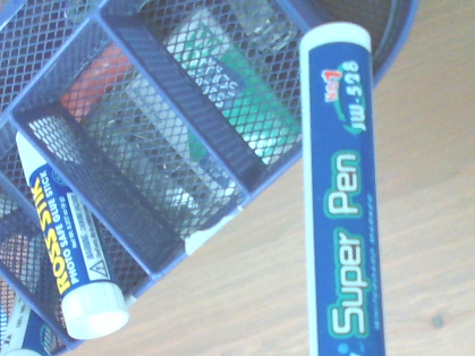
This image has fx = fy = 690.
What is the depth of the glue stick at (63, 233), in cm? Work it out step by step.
True size ≈ 1.7 cm
Edge pixels: (44, 239), (93, 225)
Apparent size = sqrt((93 - 44)^2 + (239 - 225)^2) = 51 px
Distance = focal length * true size / apparent size = 690 * 1.7 / 51 = 23.0 cm
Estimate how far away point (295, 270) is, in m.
0.328
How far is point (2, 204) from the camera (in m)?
0.272
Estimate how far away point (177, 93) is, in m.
0.221
